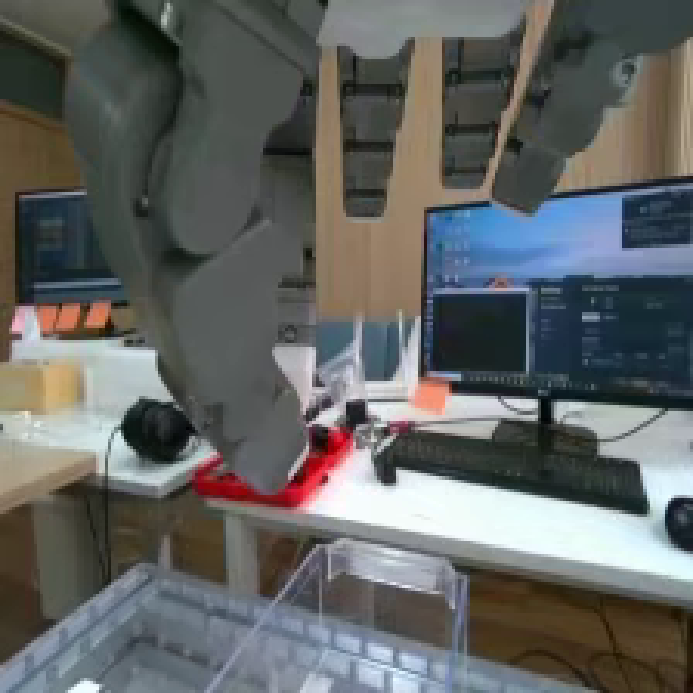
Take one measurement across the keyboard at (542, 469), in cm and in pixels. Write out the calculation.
Real size ≈ 42.6 cm
Opposite edges: (394, 442), (640, 488)
Size in the image = √((640 − 394)² + (488 − 442)²) = 250 px
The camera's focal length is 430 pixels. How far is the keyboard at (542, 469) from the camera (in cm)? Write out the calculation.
Distance from the camera = focal length × real size / size in the image = 430 × 42.6 / 250 = 73.3 cm
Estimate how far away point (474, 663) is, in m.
0.29
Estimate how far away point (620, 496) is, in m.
0.64
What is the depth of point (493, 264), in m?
0.93
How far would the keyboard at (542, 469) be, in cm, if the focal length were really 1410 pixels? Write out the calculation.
Distance from the camera = focal length × real size / size in the image = 1410 × 42.6 / 250 = 240.3 cm
